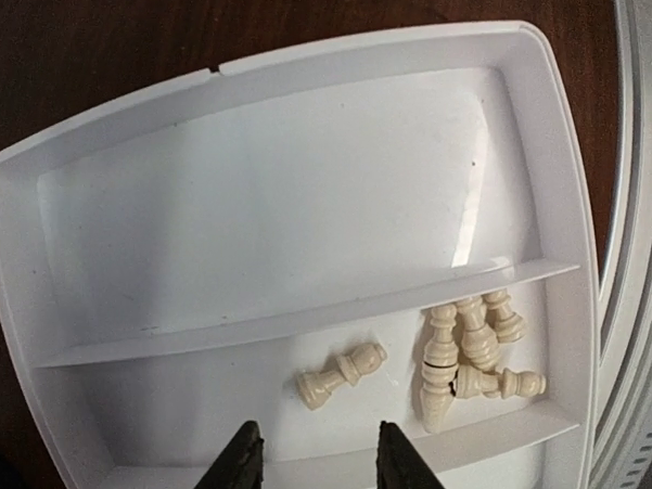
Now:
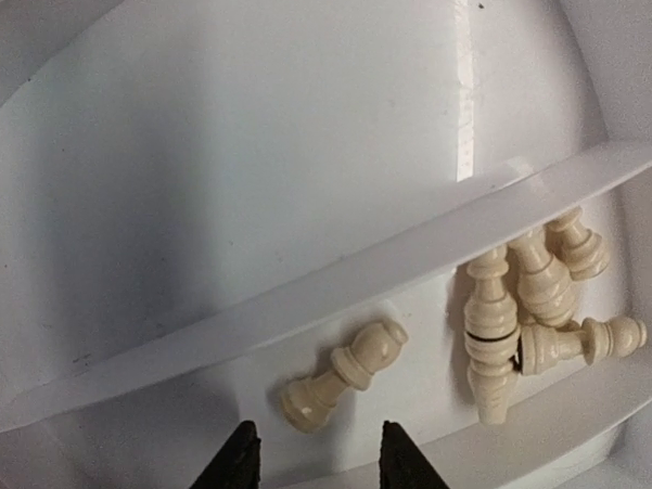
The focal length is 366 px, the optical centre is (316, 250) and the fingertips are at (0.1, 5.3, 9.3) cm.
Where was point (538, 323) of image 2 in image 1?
[471, 365]
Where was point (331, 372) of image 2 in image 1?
[335, 369]
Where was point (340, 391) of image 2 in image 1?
[338, 384]
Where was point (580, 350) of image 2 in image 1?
[497, 387]
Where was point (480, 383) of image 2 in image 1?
[427, 397]
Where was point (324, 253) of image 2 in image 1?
[347, 294]
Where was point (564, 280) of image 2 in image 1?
[491, 338]
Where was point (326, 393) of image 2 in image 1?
[329, 383]
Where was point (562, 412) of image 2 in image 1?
[483, 437]
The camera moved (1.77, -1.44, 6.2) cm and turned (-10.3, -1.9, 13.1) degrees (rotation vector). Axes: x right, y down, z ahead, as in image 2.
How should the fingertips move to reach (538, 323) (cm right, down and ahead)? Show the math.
Match in image 1: (471, 365)
Lens distortion: large, but it has little effect on this depth
Without the rotation = (471, 365) rotated by (10.3, 1.9, -13.1) degrees = (495, 259)
Disparity in y = 259 − 323 = -64 px
Pixels from centre = 259 − 250 = 9 px
Depth = (focal length × move down − pixels from centre × move ahead) ÷ disparity = (366 × (-1.44) − 9 × 6.2) ÷ (-64) = (-527.04 − 55.8) ÷ (-64) = -582.84 ÷ (-64) = 9.1 cm
Right of the camera ≈ 6.4 cm
Down from the camera ≈ 2.1 cm
From the fingertips = (right, down, depth) − fingertips = (6.4, 2.1, 9.1) − (0.1, 5.3, 9.3) = (6.3, -3.2, -0.2) cm
Is that point where the fingertips would close? no
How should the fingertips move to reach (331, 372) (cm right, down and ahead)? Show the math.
Match in image 1: (335, 369)
Lens distortion: small
Without the rotation = (335, 369) rotated by (10.3, 1.9, -13.1) degrees = (364, 292)
Disparity in y = 292 − 372 = -80 px
Pixels from centre = 292 − 250 = 42 px
Depth = (focal length × move down − pixels from centre × move ahead) ÷ disparity = (366 × (-1.44) − 42 × 6.2) ÷ (-80) = (-527.04 − 260.4) ÷ (-80) = -787.44 ÷ (-80) = 9.8 cm
Right of the camera = (x − centre x) × depth ÷ focal length = (331 − 316) × 9.8 ÷ 366 = 0.4 cm
Down from the camera = (y − centre y) × depth ÷ focal length = (372 − 250) × 9.8 ÷ 366 = 3.3 cm
From the fingertips = (right, down, depth) − fingertips = (0.4, 3.3, 9.8) − (0.1, 5.3, 9.3) = (0.3, -2.0, 0.5) cm
Is that point where the fingertips would close? maybe
